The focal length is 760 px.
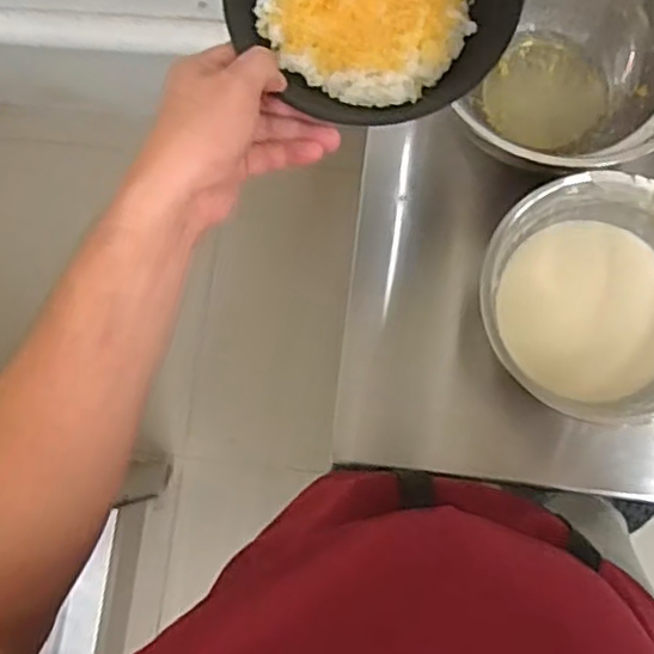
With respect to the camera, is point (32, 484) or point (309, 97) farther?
point (309, 97)

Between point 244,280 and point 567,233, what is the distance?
79.4 centimetres

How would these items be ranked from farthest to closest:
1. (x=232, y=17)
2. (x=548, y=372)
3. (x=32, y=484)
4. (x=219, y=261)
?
(x=219, y=261) → (x=548, y=372) → (x=232, y=17) → (x=32, y=484)

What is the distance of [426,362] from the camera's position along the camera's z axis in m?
1.081

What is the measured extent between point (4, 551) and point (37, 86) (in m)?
1.332

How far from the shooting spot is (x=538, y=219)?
2.030 ft

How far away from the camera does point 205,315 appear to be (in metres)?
1.355

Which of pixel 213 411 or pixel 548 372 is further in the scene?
pixel 213 411

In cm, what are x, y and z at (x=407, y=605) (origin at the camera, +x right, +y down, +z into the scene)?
(3.6, 12.2, 34.1)

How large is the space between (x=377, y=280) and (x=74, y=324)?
2.247ft

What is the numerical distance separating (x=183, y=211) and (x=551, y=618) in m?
0.272

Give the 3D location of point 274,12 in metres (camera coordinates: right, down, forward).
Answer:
(-0.033, -0.201, 0.475)

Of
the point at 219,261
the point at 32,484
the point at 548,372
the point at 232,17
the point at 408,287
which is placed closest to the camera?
the point at 32,484

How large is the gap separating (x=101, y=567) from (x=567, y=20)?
98.6 cm

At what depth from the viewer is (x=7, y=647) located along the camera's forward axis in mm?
378

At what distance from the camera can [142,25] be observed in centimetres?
119.0

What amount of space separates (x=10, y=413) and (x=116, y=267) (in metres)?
0.087

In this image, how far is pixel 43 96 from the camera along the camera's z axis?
1.516 metres

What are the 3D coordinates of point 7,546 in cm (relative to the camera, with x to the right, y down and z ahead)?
(-14.9, 10.3, 37.0)

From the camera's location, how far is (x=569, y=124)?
25.72 inches

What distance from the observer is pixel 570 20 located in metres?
0.628

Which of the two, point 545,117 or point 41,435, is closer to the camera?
point 41,435

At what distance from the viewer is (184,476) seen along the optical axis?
1408mm
